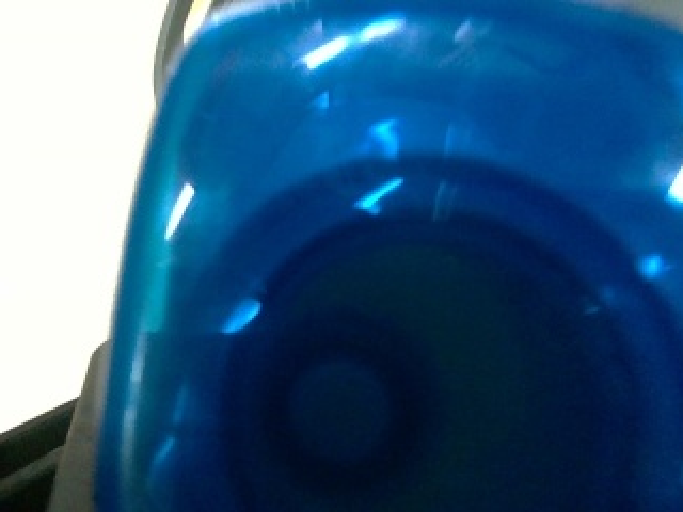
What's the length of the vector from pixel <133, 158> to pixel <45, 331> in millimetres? 80mm
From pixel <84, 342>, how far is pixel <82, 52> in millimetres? 129mm
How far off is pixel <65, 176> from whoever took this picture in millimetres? 192mm
